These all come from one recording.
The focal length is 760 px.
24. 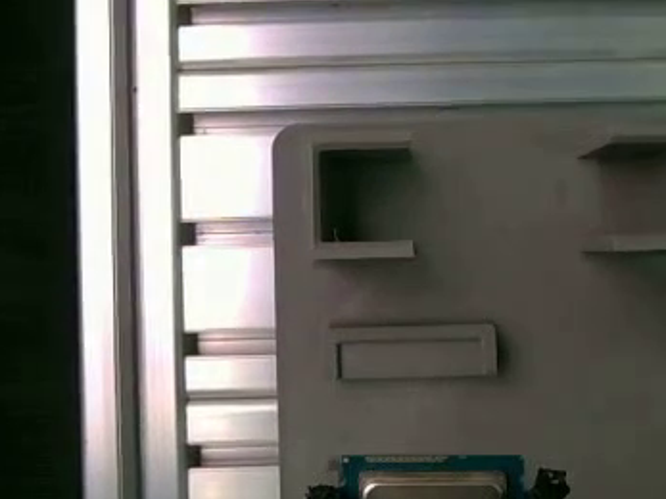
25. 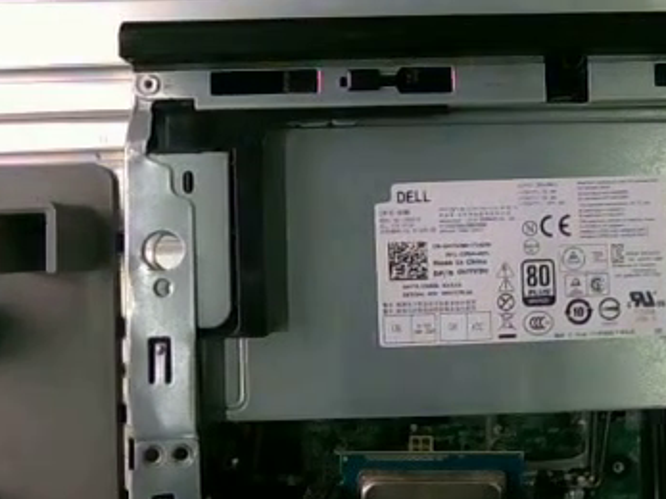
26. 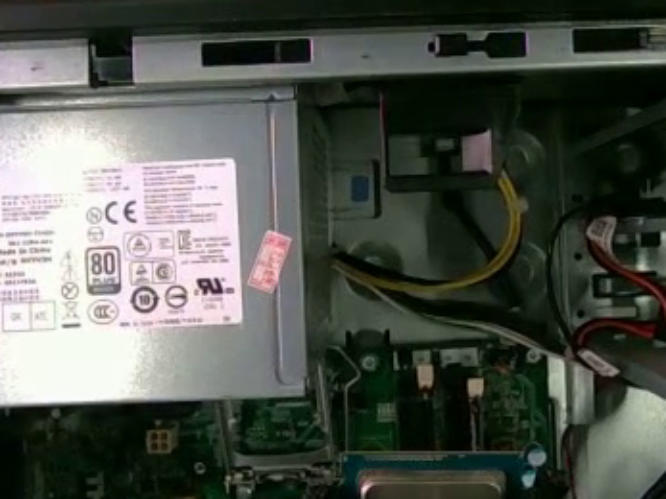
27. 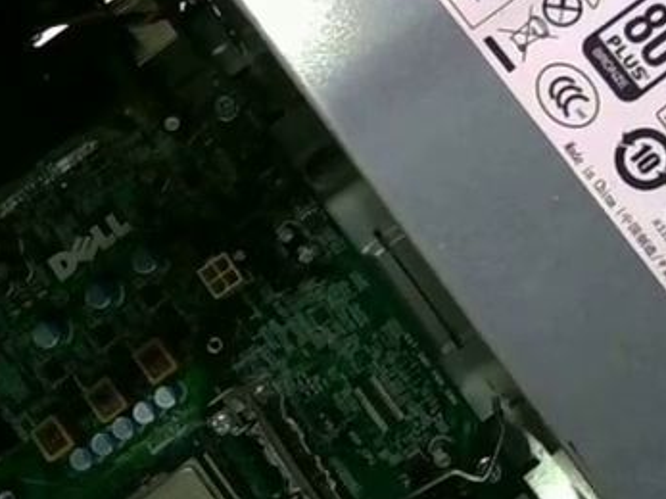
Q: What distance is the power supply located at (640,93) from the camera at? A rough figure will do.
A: 3in
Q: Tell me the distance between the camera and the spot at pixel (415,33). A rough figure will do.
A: 3in
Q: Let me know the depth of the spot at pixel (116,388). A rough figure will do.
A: 9in
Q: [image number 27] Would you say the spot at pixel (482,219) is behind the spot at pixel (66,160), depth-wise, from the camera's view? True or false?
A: false
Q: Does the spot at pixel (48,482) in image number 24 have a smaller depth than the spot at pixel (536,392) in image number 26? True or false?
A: false
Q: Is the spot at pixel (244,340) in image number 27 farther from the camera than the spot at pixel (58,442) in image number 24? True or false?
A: false
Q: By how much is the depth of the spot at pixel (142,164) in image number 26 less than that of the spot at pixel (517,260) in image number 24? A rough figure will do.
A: 3in
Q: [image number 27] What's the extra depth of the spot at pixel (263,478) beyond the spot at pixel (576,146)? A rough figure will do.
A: 6in
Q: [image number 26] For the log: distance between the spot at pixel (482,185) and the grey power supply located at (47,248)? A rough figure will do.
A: 4in
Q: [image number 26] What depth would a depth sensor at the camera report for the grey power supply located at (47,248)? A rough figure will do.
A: 8in
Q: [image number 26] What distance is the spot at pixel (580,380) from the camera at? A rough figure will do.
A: 13in
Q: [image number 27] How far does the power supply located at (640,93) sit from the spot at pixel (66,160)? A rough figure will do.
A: 8in
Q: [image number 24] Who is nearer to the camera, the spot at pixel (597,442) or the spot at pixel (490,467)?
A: the spot at pixel (490,467)
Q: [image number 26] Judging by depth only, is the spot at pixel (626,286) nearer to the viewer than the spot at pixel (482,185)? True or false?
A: false
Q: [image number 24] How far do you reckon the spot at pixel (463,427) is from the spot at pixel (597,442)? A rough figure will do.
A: 2in
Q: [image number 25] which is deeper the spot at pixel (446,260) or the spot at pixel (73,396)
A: the spot at pixel (73,396)
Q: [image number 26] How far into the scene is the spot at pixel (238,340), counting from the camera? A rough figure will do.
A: 8in
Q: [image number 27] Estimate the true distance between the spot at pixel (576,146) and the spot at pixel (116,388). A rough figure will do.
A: 7in
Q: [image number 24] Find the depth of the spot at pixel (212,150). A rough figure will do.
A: 11in
